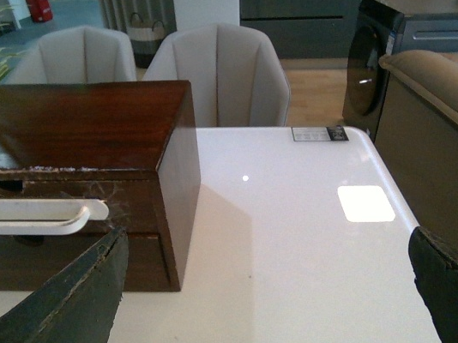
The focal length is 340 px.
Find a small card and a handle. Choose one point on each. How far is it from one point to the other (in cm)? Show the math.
Small card: pixel (320, 133), depth ≈ 86.8 cm
Handle: pixel (33, 215), depth ≈ 37.6 cm
Offset across the image ≈ 45.5 cm
Depth offset = 86.8 - 37.6 = 49.2 cm
Straight-line distance = √(offset across the image² + depth offset²) = √(45.5² + 49.2²) = 67.0 cm
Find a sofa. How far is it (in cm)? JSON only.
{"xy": [453, 124], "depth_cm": 123.4}
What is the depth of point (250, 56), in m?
1.15
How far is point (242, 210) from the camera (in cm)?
63.6
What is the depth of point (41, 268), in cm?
44.6
